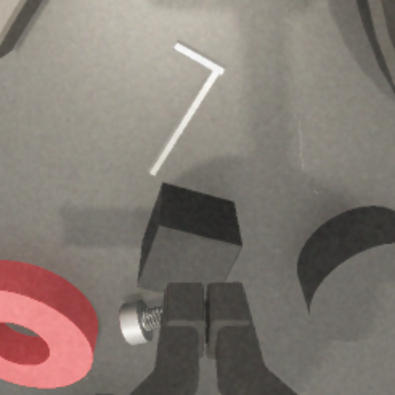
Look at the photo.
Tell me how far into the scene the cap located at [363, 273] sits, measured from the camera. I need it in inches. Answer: 6.0
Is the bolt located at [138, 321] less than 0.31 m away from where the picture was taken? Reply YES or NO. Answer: YES
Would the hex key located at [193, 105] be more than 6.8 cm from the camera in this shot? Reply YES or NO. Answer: YES
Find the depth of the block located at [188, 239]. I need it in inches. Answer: 5.4
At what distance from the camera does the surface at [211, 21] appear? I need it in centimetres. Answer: 12.8
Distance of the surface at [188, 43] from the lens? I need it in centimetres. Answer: 13.2
